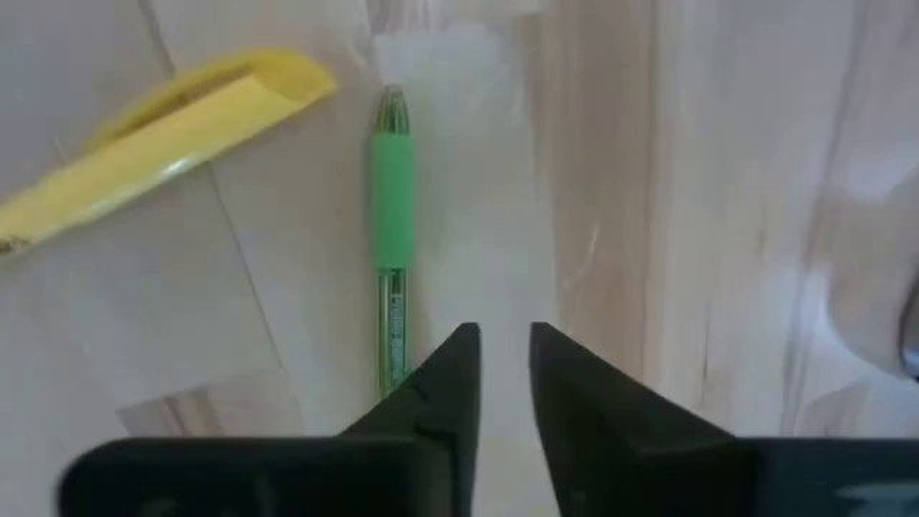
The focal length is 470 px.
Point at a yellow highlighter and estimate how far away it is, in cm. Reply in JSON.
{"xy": [234, 98], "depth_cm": 10.3}
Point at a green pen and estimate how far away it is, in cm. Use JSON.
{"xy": [391, 142], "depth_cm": 11.9}
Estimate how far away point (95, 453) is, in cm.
3.5
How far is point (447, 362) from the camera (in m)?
0.08
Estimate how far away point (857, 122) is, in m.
0.17
